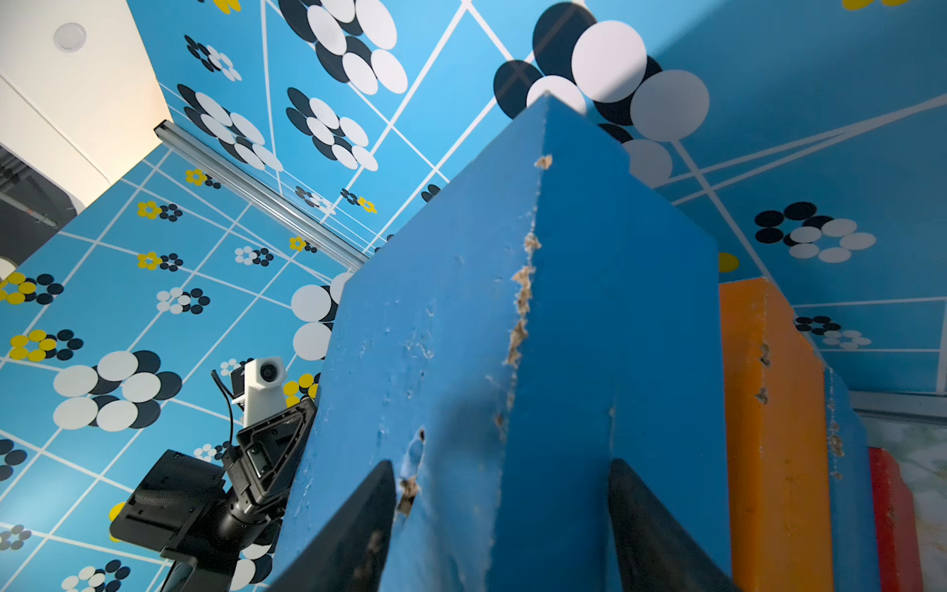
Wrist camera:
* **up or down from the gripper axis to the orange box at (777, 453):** down
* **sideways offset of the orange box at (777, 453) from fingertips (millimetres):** right 140
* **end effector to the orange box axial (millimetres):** 51
